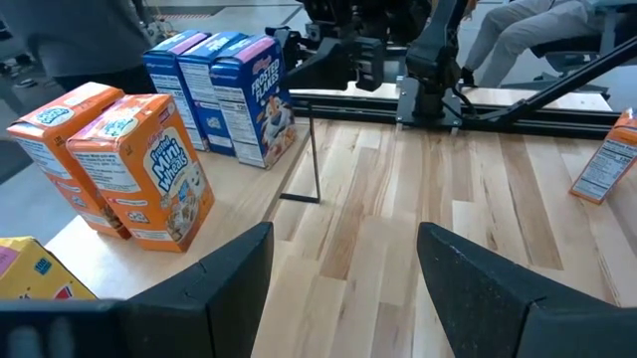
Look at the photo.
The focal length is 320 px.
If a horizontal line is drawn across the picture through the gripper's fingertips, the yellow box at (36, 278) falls below it.
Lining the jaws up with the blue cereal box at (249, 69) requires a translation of 7.7 cm left and 5.2 cm up.
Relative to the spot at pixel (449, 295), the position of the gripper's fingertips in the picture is higher.
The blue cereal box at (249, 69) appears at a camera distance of 29.8 cm.
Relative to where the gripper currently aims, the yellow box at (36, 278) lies 14.7 cm left and 4.1 cm down.
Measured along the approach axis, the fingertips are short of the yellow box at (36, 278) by 3.2 cm.
